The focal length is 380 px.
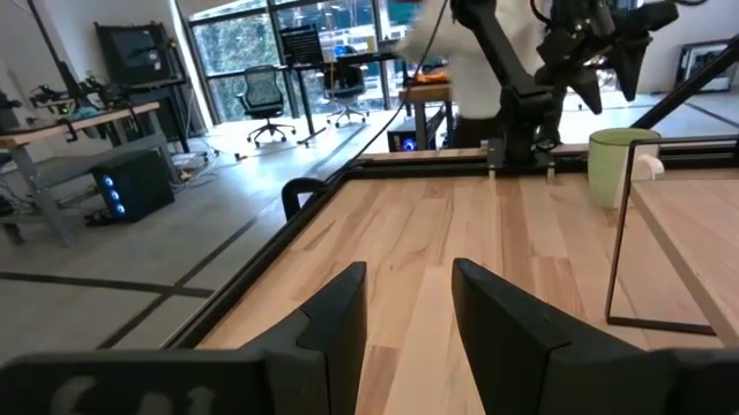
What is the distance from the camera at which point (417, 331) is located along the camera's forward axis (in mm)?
390

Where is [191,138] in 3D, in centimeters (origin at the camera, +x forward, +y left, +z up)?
(507.4, 248.6, 99.0)

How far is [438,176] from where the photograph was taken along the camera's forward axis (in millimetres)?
782

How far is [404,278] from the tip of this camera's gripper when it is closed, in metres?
0.38

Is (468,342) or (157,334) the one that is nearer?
(468,342)

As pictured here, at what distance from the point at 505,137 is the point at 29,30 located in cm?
453.0

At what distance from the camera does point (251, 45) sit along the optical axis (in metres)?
5.00

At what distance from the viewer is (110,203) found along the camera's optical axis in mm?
2952

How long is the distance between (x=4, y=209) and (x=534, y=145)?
12.509ft

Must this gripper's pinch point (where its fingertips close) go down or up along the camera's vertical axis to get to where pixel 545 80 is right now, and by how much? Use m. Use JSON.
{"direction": "up", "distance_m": 0.228}

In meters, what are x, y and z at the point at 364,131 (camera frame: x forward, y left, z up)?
(4.738, 0.115, 1.006)

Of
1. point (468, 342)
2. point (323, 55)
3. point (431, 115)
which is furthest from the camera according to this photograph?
point (323, 55)

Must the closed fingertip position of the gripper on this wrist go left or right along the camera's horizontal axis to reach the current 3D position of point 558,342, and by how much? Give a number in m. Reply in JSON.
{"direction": "right", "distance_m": 0.020}

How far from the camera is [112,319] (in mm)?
1857

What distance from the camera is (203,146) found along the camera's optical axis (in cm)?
486.4

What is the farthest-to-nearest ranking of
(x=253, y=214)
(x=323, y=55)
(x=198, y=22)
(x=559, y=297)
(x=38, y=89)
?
(x=198, y=22) → (x=323, y=55) → (x=38, y=89) → (x=253, y=214) → (x=559, y=297)

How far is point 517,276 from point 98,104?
3.81 meters

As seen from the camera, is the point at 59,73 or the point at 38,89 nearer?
the point at 38,89

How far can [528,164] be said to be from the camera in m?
0.73

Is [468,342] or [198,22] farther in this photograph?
[198,22]

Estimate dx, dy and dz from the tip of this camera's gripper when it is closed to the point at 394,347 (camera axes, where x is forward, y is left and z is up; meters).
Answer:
(0.264, -0.011, -0.117)

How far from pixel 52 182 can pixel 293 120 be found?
2.95 metres

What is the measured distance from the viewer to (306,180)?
0.74 m

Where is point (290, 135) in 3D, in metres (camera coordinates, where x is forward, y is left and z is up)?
(4.967, 1.102, 1.010)

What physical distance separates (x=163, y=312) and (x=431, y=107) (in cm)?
193.1

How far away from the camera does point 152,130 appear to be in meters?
3.44

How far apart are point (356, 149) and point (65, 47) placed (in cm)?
292.2
